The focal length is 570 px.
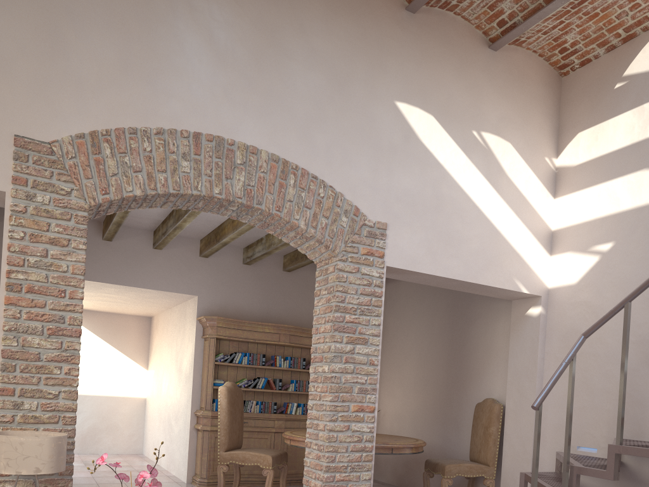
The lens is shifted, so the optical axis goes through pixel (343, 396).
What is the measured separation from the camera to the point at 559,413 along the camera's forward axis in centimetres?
539

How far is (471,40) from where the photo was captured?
16.5ft

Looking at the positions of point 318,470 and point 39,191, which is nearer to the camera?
point 39,191

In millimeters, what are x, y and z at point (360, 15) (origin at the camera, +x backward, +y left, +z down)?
(-4477, -127, -2972)

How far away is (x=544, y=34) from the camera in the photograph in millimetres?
5091

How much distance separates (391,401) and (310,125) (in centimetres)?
424

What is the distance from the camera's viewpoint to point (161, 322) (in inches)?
339

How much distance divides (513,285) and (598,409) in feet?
4.48

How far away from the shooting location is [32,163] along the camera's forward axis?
3.43 meters

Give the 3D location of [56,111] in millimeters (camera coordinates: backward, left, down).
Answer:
(-3488, 1748, -1735)

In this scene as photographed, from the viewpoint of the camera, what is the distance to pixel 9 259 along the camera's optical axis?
3384 mm

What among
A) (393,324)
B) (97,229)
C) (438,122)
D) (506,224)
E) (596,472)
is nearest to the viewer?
(596,472)

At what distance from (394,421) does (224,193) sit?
4.44 metres

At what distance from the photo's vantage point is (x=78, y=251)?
3.57m

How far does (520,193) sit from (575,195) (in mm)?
522

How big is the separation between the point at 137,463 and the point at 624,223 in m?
6.81

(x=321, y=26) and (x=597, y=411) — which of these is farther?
(x=597, y=411)

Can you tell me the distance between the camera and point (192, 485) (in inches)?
265

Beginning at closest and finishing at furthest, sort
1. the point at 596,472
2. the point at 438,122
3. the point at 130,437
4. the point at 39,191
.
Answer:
the point at 39,191
the point at 596,472
the point at 438,122
the point at 130,437

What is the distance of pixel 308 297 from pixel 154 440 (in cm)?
328

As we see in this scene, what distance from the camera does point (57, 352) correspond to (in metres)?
3.53

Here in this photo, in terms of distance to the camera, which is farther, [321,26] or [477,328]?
[477,328]

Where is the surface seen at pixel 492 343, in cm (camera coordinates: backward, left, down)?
(-622, -160, -58)
